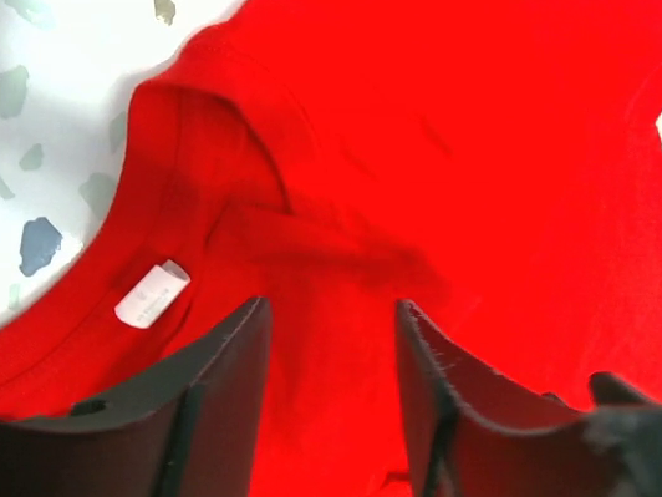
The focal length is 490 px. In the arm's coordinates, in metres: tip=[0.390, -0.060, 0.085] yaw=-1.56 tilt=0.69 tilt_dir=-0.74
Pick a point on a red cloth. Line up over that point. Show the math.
Red cloth: at (417, 122)
Where the gripper would land: (255, 234)
Error right in the picture ≈ 0.080 m
Error up in the picture ≈ 0.041 m
Picture right, in the arm's axes = (cos(yaw), sin(yaw)) = (cos(-1.56), sin(-1.56)) = (0.011, -1.000)
Picture up, in the arm's axes = (-sin(yaw), cos(yaw)) = (1.000, 0.011)
Move = error right · picture right + error up · picture up = 0.080 · (0.011, -1.000) + 0.041 · (1.000, 0.011) = (0.042, -0.080) m
Target = tip + move = (0.390, -0.060) + (0.042, -0.080) = (0.432, -0.140) m
Length of the move = √(0.042² + (-0.080)²) = 0.090 m
Lined up before the move (within 0.02 m)? 0.090 ≥ 0.02, so no
